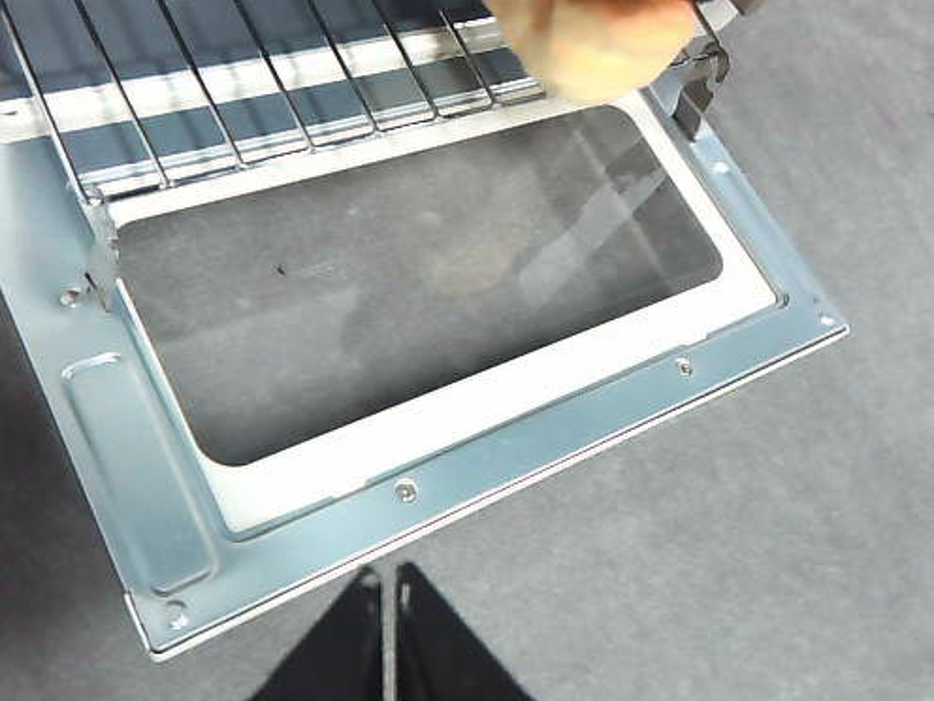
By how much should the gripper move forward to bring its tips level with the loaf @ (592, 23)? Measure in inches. 6.0 inches
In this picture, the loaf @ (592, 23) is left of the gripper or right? right
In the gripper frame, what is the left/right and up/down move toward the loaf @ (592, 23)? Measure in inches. 2.3 inches right; 3.3 inches up
